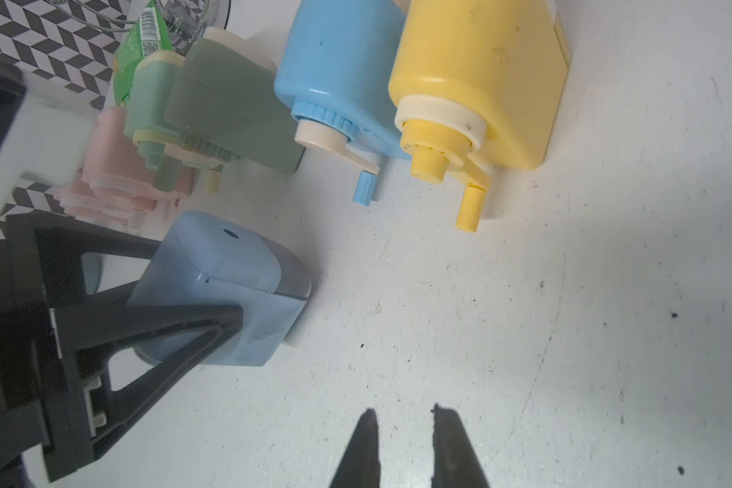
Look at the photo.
Where's the yellow crank sharpener at 476,44 relative to you, gripper frame, all three ways?
(A) 1 inch to the right, 3 inches up and 3 inches forward (B) 1 inch to the left, 3 inches down and 3 inches forward (C) 1 inch to the left, 3 inches up and 3 inches forward (D) 1 inch to the right, 3 inches down and 3 inches forward

A

Determine the left-right offset of the greyish translucent tray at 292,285 from the fingertips.
(A) 2 inches to the left (B) 2 inches to the right

A

Gripper needs to go left or right to reach the blue crank sharpener at 339,49?
(A) right (B) left

B

Tell me the up/down offset of the blue crank sharpener at 339,49 relative to the end effector's line of sight in the wrist image.
(A) 3 inches up (B) 3 inches down

A

Measured only along the gripper's pointing direction, how far away from the fingertips is the greyish translucent tray?
(A) 2 inches (B) 10 inches (C) 1 inch (D) 5 inches

D

